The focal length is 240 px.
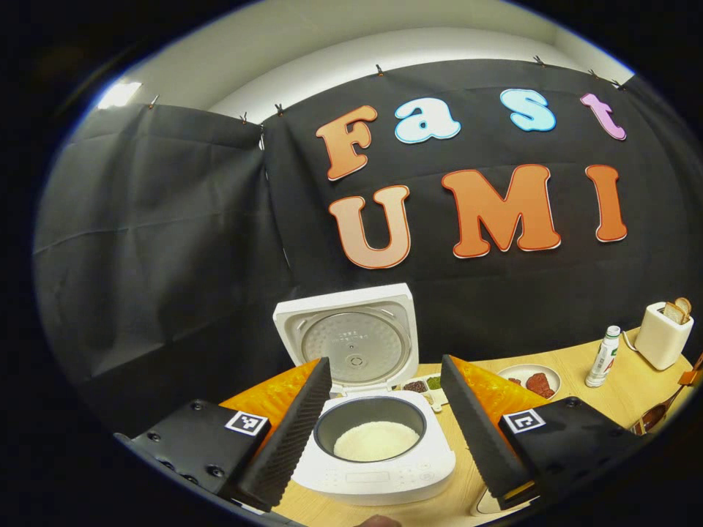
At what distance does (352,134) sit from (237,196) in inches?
22.44

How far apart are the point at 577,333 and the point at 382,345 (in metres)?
0.699

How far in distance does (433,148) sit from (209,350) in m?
1.087

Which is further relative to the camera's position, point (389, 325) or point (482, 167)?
point (482, 167)

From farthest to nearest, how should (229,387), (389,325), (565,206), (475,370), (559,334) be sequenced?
(229,387), (559,334), (565,206), (389,325), (475,370)

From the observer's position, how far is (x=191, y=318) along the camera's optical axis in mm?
614

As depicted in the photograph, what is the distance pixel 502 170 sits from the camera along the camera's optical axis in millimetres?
556

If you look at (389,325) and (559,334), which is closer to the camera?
(389,325)

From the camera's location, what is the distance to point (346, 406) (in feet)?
1.324

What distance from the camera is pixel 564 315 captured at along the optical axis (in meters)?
0.504

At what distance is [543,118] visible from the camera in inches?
16.15

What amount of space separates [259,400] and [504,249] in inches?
29.18

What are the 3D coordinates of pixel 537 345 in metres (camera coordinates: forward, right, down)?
(0.574, 0.635, 0.327)

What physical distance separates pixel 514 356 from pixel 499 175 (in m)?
0.712

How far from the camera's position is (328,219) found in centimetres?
97.3

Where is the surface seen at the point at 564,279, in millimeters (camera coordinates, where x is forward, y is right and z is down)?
(499, 649, 54)

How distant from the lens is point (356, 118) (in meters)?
0.808

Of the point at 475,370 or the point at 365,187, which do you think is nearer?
the point at 475,370

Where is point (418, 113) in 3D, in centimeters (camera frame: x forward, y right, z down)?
(67.0, 22.2, -62.9)

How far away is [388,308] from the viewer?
1.204 feet

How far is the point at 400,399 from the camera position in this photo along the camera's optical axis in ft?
1.297

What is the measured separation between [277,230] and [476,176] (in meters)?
0.896

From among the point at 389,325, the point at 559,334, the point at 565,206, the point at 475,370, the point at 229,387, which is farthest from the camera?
the point at 229,387
